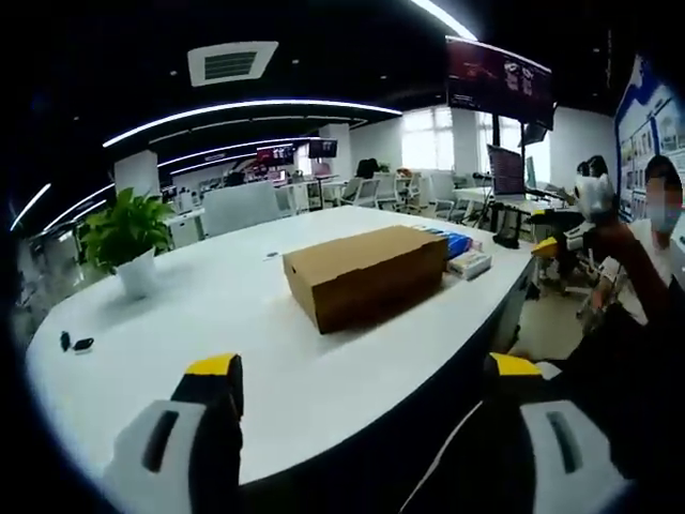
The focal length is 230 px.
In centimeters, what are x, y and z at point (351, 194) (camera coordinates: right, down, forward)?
(-10.3, -91.3, 310.7)

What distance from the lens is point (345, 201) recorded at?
3.224 metres

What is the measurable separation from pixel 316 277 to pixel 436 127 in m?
5.533

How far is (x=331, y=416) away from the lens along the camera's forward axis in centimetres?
20.9

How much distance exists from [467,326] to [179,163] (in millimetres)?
6490

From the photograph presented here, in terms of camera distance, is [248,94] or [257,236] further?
[248,94]

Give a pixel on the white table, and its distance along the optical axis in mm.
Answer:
(214,311), 404 mm

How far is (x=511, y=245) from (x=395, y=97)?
4.986 meters

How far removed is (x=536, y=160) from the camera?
2802 millimetres

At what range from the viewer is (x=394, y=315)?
382 mm

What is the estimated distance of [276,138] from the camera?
5.193 metres

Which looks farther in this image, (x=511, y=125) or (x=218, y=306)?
(x=511, y=125)

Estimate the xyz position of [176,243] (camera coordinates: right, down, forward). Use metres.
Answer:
(-2.557, -0.217, 2.396)

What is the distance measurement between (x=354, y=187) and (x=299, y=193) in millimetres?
2806

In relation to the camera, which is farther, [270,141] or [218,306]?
[270,141]

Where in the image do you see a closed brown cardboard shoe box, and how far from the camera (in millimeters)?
(364,273), 357 millimeters

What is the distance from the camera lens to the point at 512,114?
69.5 cm

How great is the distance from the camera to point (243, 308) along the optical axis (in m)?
0.415

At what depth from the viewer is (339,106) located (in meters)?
4.582

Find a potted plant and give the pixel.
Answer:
[128, 230]
